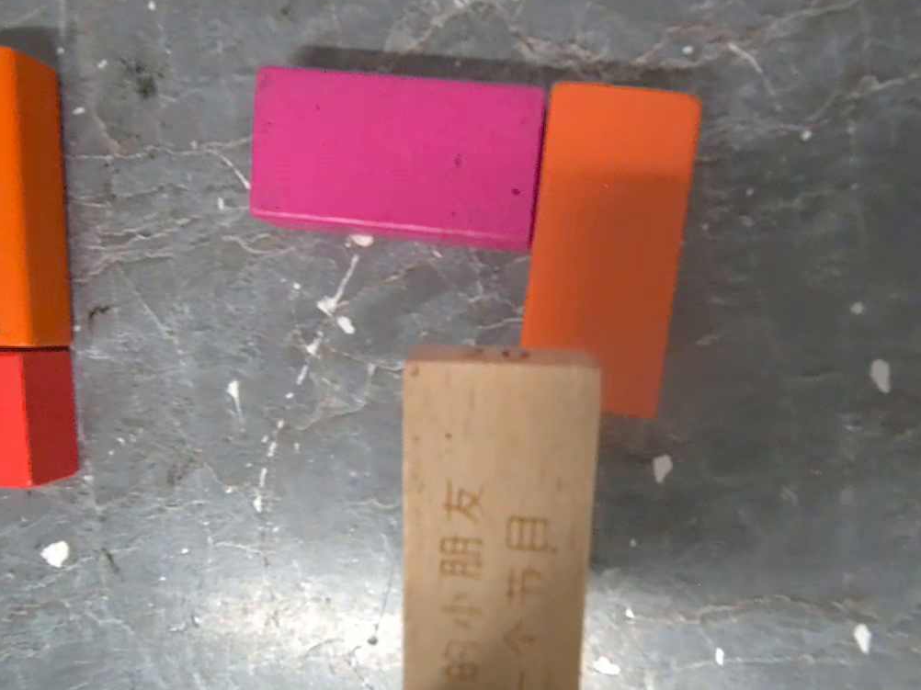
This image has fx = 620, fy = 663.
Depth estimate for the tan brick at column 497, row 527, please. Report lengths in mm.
82 millimeters
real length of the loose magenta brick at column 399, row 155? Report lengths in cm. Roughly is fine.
6 centimeters
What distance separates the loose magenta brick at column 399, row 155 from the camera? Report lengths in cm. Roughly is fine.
13 centimeters
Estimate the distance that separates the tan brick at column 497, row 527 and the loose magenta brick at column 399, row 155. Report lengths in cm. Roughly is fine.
8 centimeters
